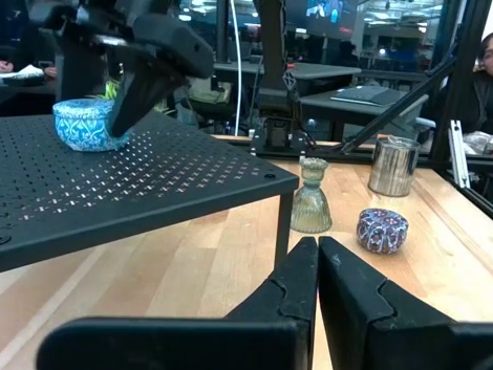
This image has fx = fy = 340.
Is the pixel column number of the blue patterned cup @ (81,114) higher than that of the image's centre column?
no
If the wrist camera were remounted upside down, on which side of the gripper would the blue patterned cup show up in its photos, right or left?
right
